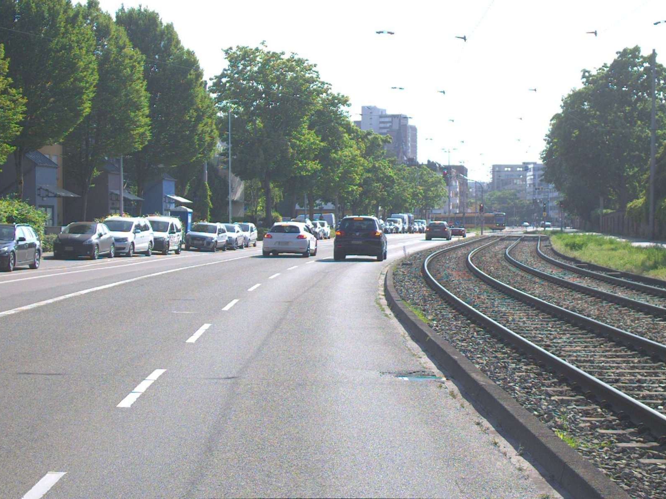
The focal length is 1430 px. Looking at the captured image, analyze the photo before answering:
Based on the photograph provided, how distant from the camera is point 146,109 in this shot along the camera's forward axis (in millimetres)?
71399

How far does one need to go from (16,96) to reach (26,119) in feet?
3.24

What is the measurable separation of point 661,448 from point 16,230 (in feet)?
131

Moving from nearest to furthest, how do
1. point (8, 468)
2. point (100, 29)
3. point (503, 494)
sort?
1. point (503, 494)
2. point (8, 468)
3. point (100, 29)

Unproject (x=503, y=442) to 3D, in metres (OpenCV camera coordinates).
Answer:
(1.19, 1.33, 9.95)

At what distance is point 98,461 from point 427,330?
36.0ft

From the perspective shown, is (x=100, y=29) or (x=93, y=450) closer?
(x=93, y=450)

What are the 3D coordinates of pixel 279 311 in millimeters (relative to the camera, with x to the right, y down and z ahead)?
(-854, 983, 22794)

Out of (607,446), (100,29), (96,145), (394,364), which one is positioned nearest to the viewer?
(607,446)

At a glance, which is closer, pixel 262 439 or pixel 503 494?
pixel 503 494

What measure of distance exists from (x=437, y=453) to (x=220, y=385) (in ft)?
13.1

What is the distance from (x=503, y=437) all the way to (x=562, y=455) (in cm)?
160

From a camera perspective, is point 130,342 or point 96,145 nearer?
point 130,342

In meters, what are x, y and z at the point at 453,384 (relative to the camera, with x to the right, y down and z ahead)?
(1.14, 1.27, 13.52)

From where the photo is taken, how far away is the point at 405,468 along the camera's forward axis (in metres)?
8.79

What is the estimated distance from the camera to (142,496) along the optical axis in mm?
7811

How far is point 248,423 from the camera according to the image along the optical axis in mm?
10532

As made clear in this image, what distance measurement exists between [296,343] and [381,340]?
4.17ft

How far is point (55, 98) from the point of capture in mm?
60590

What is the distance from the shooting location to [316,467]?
8659 millimetres

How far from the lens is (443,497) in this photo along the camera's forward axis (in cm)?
791

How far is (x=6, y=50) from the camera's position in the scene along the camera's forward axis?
5486 centimetres

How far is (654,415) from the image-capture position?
10.9 m
